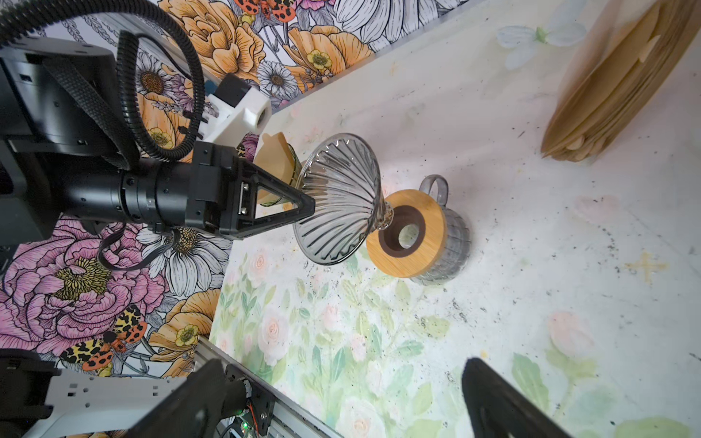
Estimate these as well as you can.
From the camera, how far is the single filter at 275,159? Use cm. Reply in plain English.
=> Somewhere near 35.0 centimeters.
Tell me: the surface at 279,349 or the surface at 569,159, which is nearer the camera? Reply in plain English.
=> The surface at 569,159, I think.
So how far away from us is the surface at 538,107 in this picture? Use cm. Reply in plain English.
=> Approximately 33.0 centimeters.
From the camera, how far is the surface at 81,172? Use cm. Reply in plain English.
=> Roughly 19.3 centimeters from the viewpoint.
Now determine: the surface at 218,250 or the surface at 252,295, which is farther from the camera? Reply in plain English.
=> The surface at 218,250 is deeper.
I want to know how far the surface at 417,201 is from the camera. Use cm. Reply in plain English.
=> Maybe 28.8 centimeters.
